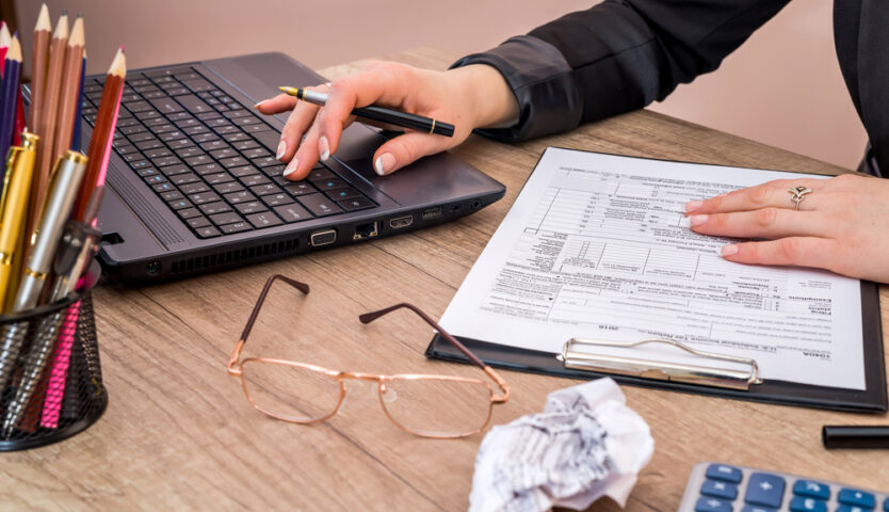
Which is more close to camera, the tax form at x=651, y=275 or the eyeglasses at x=392, y=392? Answer in a sentence. Depth-wise, of the tax form at x=651, y=275 and the eyeglasses at x=392, y=392, the nearer is the eyeglasses.
Work out how far pixel x=143, y=402 is from the camera's viewpoint. (in inches) Tell me briefly. The distance from the camera to pixel x=143, y=402 is 24.7 inches.
Which object has the greater depth, pixel x=497, y=371 or the laptop keyboard at x=214, y=157? Answer in a sentence. In terms of distance to the camera, between pixel x=497, y=371 and the laptop keyboard at x=214, y=157 the larger belongs to the laptop keyboard at x=214, y=157.
How much more remote from the camera is the laptop at x=239, y=181 than the pencil at x=47, y=122 (inches)? Answer in a sentence. From the viewpoint, the laptop at x=239, y=181 is farther than the pencil at x=47, y=122 by approximately 8.2 inches.
Camera distance of the clipboard at x=700, y=374 (inches)? Tell me briefly. The depth at the clipboard at x=700, y=374 is 25.5 inches.
how far is it the laptop keyboard at x=214, y=157 to the clipboard at x=700, y=374
(in inches) Answer in a sentence. From the laptop keyboard at x=214, y=157 to the clipboard at x=700, y=374 it is 13.1 inches.
Give me the range from the camera to pixel x=796, y=435. (in inches) Answer in a sentence. Seen from the camera, pixel x=796, y=435 lies at a depth of 24.5 inches.
Tell me how far into the scene pixel x=758, y=337 sits, measured from the camera. (in inches) Tell me briefly. From the lens, pixel x=758, y=337 is about 26.8 inches away.
